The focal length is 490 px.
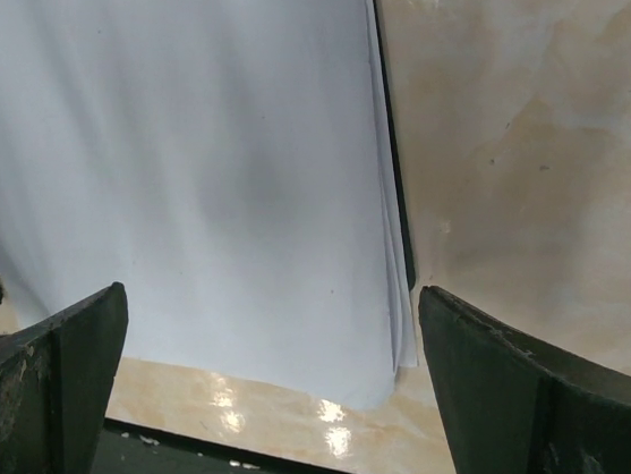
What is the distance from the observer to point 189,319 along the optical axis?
21.4 cm

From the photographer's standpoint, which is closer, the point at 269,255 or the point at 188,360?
the point at 269,255

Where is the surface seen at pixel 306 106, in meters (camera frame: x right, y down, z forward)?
(-0.003, -0.039, 0.145)

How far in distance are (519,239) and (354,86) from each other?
0.210 feet

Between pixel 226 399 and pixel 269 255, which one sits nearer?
pixel 269 255

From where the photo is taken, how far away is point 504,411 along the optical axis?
9.6cm

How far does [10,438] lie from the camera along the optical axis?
3.20 inches

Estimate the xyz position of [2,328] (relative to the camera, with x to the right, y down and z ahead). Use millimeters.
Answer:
(-189, 55, 283)

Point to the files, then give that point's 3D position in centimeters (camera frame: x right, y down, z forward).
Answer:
[178,144], at (-4.8, -3.2, 16.8)

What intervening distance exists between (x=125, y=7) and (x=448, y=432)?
156mm

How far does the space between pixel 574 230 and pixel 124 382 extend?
230mm

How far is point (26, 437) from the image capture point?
0.09 meters

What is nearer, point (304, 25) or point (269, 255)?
point (304, 25)

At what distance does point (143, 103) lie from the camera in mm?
165

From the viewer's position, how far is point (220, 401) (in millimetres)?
236

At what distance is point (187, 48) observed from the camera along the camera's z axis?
0.489ft

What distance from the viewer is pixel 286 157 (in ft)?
0.51
